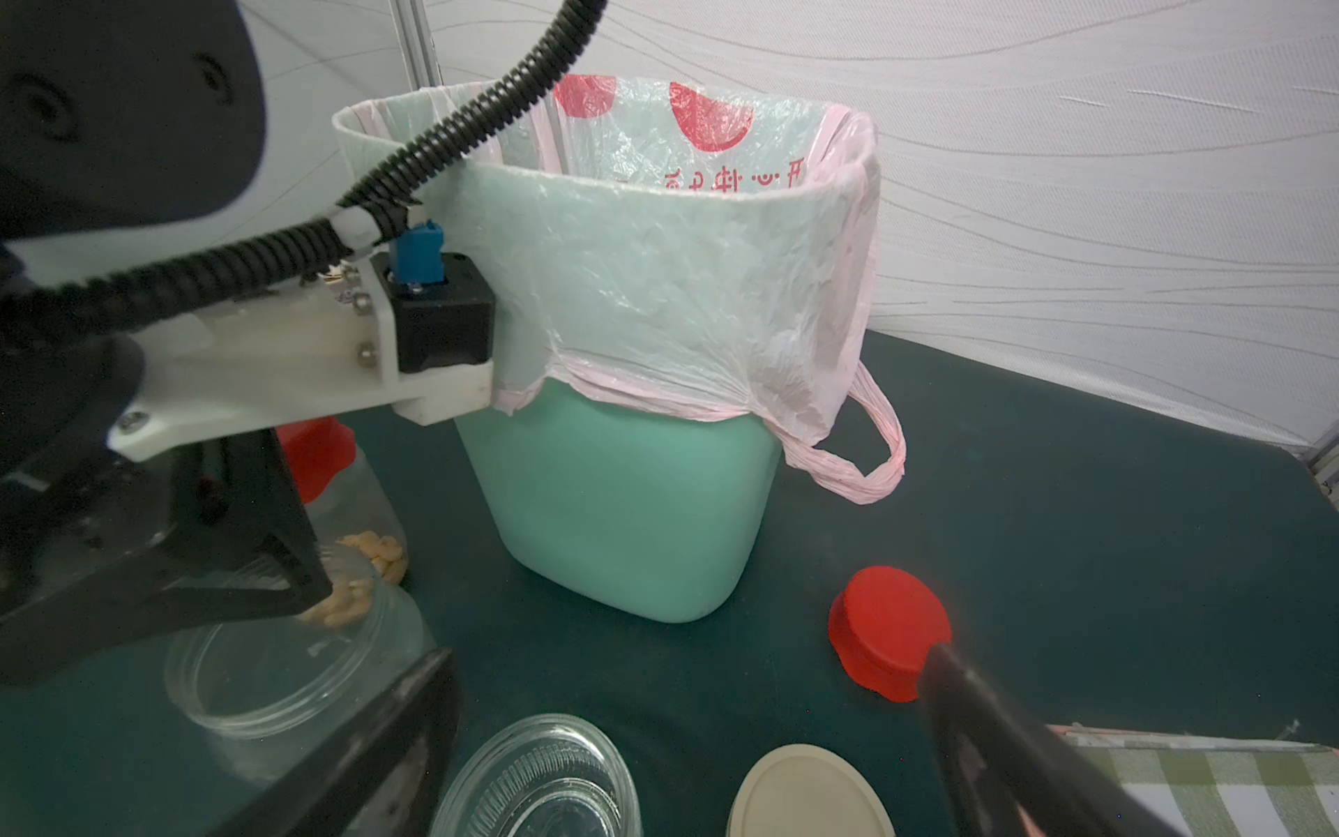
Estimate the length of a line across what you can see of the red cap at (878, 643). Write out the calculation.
Actual size ≈ 7.2 cm
Edges: (856, 681), (916, 579)
Apparent size = √((916 - 856)² + (681 - 579)²) = 118 px
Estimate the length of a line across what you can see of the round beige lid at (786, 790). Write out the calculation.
Actual size ≈ 6.8 cm
Edges: (739, 790), (872, 790)
Apparent size = 872 - 739 = 133 px
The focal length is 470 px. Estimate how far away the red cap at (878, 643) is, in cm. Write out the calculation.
Distance from the camera = focal length × actual size / apparent size = 470 × 7.2 / 118 = 28.7 cm
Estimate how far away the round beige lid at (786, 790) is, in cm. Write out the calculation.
Distance from the camera = focal length × actual size / apparent size = 470 × 6.8 / 133 = 24.0 cm
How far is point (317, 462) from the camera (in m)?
0.247
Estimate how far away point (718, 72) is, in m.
0.564
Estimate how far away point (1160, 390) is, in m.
0.533
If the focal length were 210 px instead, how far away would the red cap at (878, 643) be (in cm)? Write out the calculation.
Distance from the camera = focal length × actual size / apparent size = 210 × 7.2 / 118 = 12.8 cm
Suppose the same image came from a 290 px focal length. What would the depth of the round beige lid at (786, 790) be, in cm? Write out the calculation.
Distance from the camera = focal length × actual size / apparent size = 290 × 6.8 / 133 = 14.8 cm
